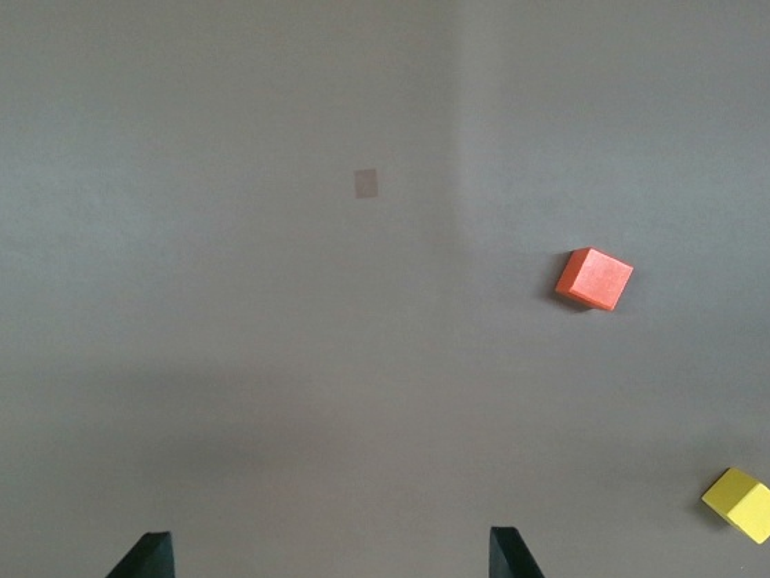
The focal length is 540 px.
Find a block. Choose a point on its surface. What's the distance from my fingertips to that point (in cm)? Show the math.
Where the fingertips would meet: pixel (335, 539), depth ≈ 16.4 cm
Block: pixel (737, 497), depth ≈ 56.1 cm
Ahead = object depth - fingertip depth = 56.1 - 16.4 = 39.7 cm
Right of the fingertips ≈ 40.1 cm
Down from the fingertips ≈ 10.7 cm
Distance = sqrt(ahead^2 + right^2 + down^2) = sqrt(39.7^2 + 40.1^2 + 10.7^2) = 57.4 cm
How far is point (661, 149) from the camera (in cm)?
56.2
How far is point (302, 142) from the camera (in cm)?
57.0
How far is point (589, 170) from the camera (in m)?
0.566
